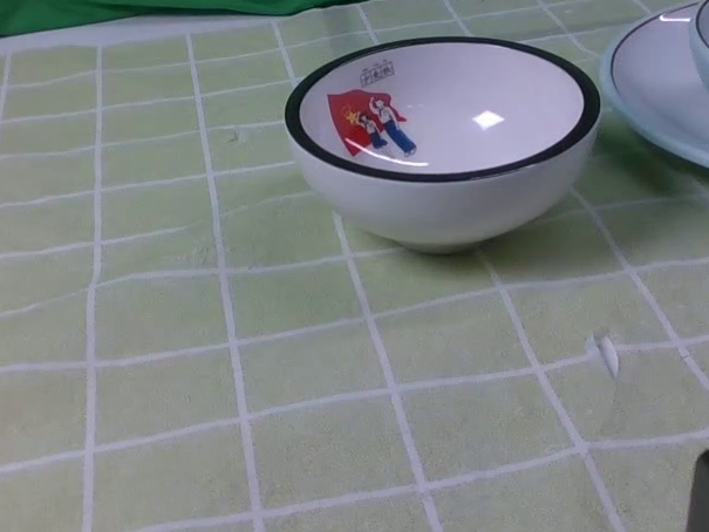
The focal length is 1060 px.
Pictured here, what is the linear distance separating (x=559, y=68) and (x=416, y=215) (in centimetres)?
9.5

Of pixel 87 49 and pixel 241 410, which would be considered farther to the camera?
pixel 87 49

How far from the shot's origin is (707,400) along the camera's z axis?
0.33 meters

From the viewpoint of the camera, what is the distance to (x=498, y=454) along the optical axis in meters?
0.31

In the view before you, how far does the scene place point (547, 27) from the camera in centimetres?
55.0

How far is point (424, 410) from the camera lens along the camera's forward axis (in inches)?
13.04

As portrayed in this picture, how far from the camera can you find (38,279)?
0.41 metres

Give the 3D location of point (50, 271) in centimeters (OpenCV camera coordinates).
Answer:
(-11.7, 0.2, 40.9)

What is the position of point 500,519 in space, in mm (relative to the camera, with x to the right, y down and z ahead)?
(41, 70, 293)

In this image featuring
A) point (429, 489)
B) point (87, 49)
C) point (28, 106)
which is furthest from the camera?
point (87, 49)

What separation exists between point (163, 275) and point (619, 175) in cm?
18.7

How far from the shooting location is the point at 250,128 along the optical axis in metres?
0.49

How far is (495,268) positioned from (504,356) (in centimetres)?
4.9

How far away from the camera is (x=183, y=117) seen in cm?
50.5

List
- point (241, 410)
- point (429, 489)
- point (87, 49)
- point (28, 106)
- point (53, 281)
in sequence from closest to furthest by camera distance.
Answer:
point (429, 489) → point (241, 410) → point (53, 281) → point (28, 106) → point (87, 49)

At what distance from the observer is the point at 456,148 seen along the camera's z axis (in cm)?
43.2

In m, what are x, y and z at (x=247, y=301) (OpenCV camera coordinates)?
(-0.039, 0.013, 0.383)

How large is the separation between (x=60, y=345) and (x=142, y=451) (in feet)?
0.22

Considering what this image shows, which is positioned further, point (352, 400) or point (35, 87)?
point (35, 87)

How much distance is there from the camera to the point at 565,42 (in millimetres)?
536

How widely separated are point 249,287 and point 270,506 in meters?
0.11

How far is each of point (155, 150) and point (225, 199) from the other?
60 mm

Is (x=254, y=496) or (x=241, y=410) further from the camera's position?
(x=241, y=410)
